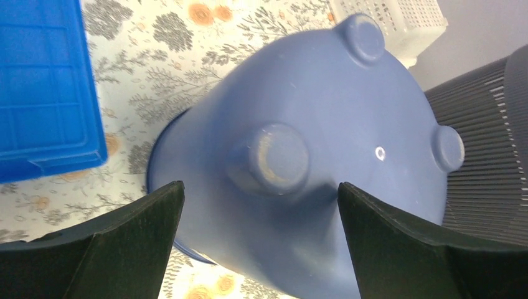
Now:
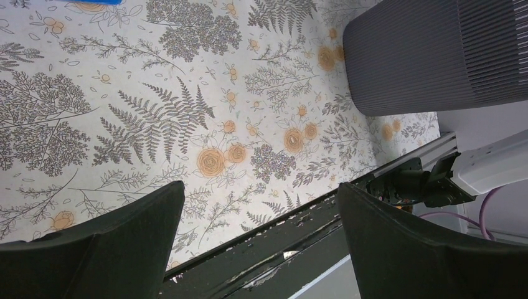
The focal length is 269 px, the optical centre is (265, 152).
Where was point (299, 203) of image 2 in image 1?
out of view
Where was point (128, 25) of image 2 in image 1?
[111, 182]
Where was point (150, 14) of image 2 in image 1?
[133, 166]
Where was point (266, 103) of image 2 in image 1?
hidden
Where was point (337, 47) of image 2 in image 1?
hidden
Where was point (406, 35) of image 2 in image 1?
hidden
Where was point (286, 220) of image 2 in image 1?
out of view
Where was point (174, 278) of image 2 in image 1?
out of view
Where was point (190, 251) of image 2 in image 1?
out of view
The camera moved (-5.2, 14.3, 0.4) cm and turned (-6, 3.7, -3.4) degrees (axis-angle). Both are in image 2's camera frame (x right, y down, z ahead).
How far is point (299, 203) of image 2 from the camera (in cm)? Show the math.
Same point in image 1: out of view, so can't triangulate
Depth by eye ≈ 44.5 cm
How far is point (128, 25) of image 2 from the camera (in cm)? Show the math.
Same point in image 1: (111, 182)
Lens distortion: small
Without the rotation = (111, 182) rotated by (6, -3.7, 3.4) degrees = (87, 144)
Shift in y = 144 − 25 = 119 px
Pixels from centre = 144 − 152 = -8 px
Depth = (focal length × move down − pixels from centre × move ahead) / shift = (269 × 14.3 − (-8) × 0.4) / 119 = (3846.7 − (-3.2)) / 119 = 3849.9 / 119 = 32.4 cm
